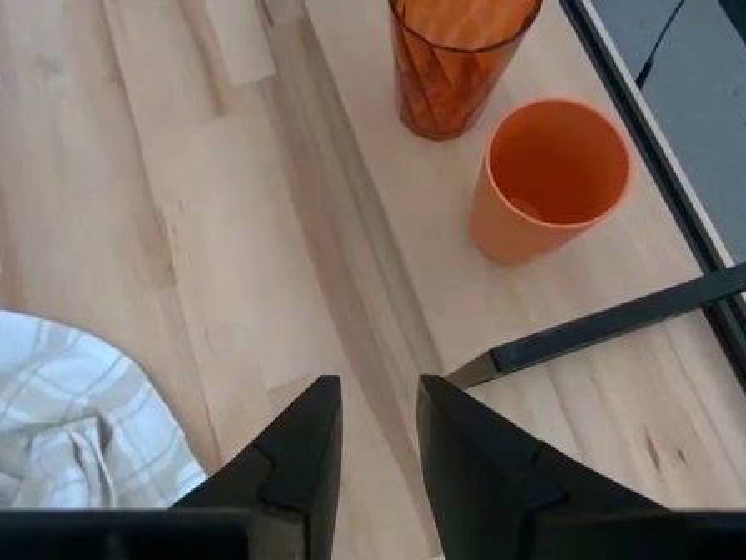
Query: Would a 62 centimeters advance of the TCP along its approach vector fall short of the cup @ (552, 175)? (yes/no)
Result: no
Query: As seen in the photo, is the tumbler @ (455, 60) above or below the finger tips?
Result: above
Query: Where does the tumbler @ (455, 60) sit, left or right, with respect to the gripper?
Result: right
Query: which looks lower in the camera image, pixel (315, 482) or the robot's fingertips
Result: pixel (315, 482)
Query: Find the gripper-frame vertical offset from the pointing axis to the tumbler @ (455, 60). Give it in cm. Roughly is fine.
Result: up: 8 centimeters
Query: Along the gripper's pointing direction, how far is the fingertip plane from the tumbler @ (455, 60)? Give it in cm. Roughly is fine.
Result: roughly 25 centimeters
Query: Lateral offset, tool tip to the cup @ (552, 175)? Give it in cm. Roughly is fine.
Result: right: 13 centimeters
